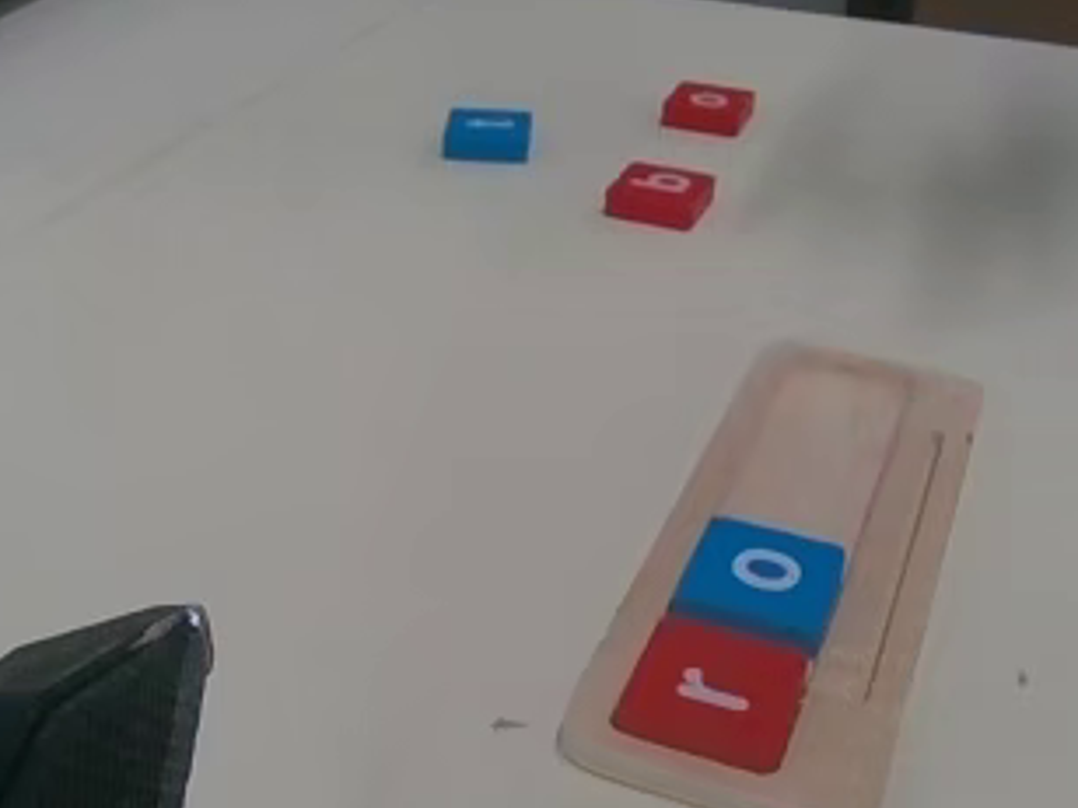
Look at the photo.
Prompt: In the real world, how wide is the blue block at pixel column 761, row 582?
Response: ~3.4 cm

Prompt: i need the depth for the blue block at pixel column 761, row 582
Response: ~31.8 cm

